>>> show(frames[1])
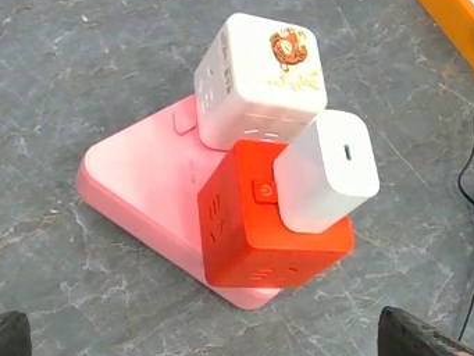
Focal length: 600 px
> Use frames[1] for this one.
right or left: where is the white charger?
right
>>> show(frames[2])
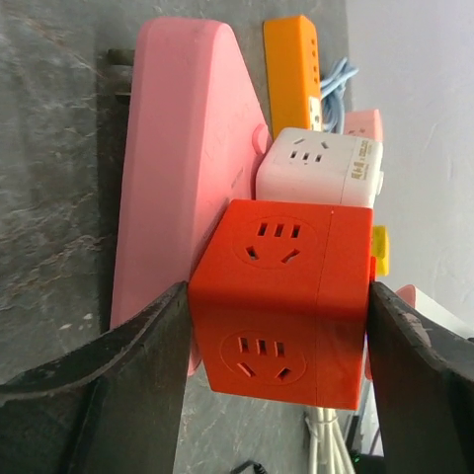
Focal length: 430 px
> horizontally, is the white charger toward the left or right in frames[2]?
right
